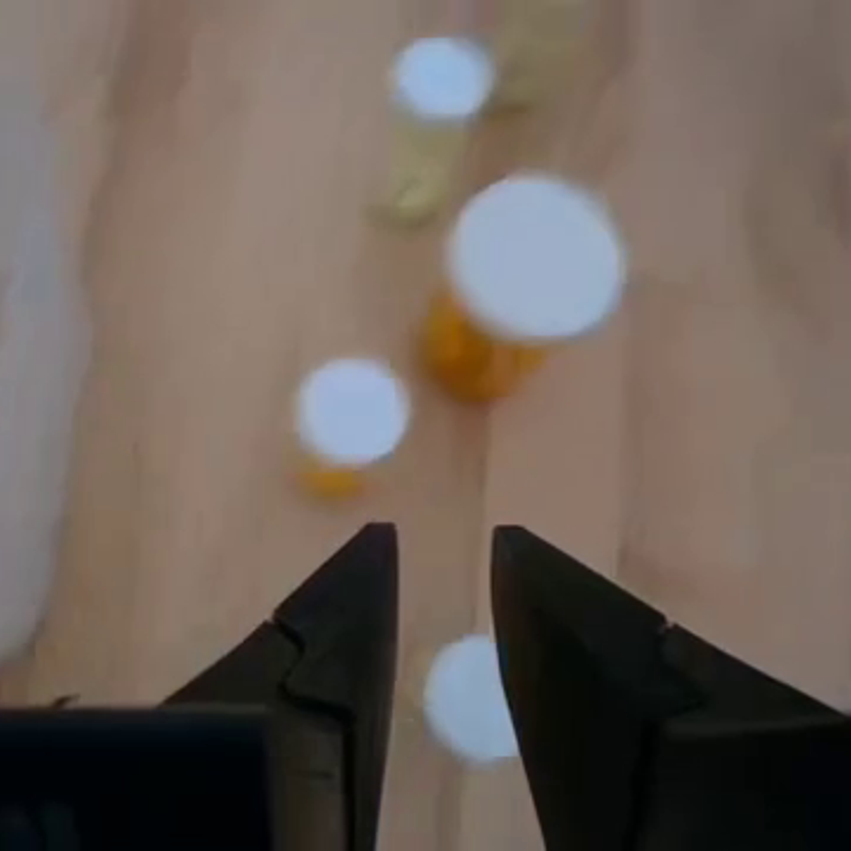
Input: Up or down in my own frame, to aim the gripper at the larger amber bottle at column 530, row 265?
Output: Up.
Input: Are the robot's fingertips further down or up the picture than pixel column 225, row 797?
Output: Up.
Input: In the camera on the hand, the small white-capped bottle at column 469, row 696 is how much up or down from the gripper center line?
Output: Down by 9.6 cm.
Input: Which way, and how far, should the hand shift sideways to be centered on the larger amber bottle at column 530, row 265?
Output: Right by 2.8 cm.
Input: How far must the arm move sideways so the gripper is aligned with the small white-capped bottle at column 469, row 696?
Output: Right by 1.6 cm.
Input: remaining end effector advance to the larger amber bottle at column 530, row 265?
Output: About 10.6 cm.
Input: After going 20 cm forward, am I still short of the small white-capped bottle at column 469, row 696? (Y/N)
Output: N.
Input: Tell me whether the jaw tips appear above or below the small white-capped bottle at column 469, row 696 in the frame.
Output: Above.
